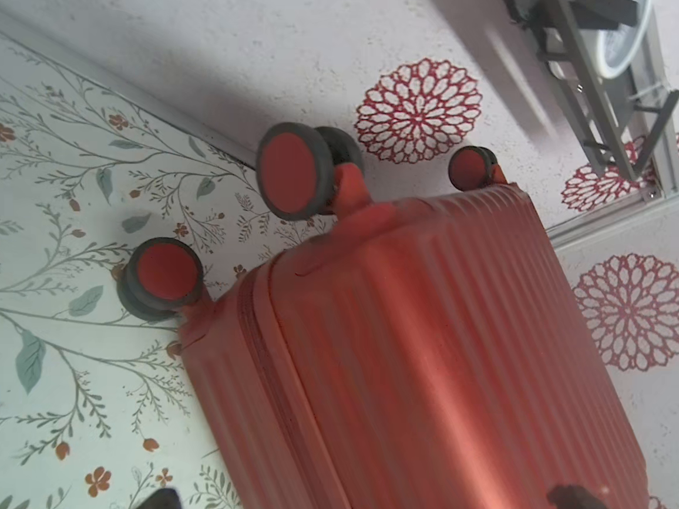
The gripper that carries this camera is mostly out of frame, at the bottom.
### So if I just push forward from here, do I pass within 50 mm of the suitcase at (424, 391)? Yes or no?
no

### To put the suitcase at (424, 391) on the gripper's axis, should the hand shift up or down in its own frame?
down

